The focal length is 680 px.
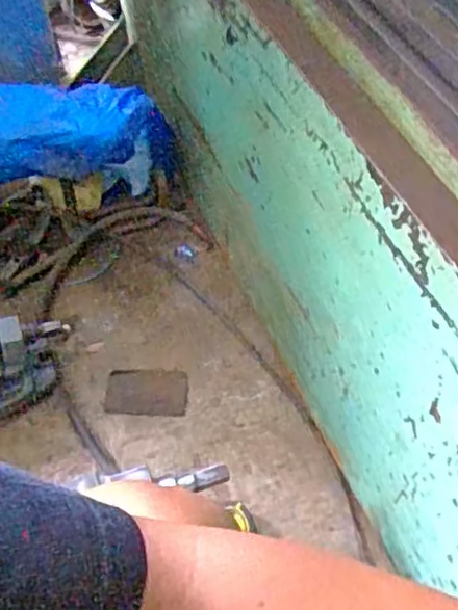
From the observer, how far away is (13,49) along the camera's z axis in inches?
47.50

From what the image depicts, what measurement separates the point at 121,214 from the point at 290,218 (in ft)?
1.540

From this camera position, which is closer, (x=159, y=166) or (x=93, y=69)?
(x=159, y=166)

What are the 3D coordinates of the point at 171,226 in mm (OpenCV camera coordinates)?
(-102, -140, 1188)

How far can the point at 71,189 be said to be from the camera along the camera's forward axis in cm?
121.9

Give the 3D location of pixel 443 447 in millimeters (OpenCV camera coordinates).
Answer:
(194, 128, 624)

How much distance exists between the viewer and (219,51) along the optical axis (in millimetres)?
860

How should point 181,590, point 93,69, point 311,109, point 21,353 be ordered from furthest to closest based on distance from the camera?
point 93,69 > point 21,353 > point 311,109 > point 181,590

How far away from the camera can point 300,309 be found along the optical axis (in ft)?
2.843

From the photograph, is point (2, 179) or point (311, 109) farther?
point (2, 179)

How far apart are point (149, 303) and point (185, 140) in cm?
27.9

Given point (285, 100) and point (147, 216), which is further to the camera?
point (147, 216)

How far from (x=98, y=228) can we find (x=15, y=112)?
245 mm

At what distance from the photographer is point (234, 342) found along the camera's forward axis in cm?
105.8

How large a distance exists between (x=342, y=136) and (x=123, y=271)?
0.613 metres

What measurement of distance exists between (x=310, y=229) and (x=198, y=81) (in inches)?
14.27

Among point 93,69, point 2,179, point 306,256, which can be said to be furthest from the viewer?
point 93,69

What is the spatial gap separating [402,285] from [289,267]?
261 mm

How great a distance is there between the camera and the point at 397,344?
0.656 metres

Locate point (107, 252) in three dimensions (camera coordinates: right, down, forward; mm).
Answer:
(-209, -92, 1156)

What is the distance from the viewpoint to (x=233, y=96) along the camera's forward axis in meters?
0.858

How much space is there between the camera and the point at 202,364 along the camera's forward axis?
1.043 metres

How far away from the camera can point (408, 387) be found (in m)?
0.657
